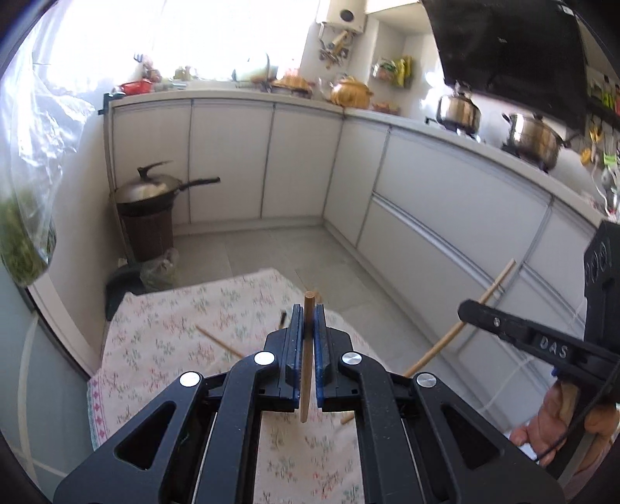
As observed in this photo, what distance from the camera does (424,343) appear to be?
2.876 feet

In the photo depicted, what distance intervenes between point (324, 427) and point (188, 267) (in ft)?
3.070

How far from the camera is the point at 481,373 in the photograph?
0.601 meters

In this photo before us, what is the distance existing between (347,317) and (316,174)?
0.820 meters

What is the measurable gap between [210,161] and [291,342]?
116.0 cm

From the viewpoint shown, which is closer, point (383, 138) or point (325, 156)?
point (383, 138)

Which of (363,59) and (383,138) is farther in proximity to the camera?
(363,59)

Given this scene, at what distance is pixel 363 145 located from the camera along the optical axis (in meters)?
1.078

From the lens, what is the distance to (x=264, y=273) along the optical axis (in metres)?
0.668

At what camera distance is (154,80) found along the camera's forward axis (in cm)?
97.7

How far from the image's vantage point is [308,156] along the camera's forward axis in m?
1.242

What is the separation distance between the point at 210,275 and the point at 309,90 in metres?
1.154

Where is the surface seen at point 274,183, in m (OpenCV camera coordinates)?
(-0.195, -0.380, 1.256)

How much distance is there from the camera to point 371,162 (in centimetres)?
104.6

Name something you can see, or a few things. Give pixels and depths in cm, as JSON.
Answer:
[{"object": "golden-brown pot", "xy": [351, 93], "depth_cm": 104.9}, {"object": "tablecloth", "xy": [163, 341], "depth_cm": 41.6}, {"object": "dark wok", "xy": [151, 192], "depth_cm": 73.8}]

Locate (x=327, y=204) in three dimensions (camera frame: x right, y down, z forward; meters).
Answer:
(0.106, -0.304, 1.453)

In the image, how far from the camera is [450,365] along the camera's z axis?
0.772m

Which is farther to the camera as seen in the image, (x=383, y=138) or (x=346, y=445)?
(x=383, y=138)
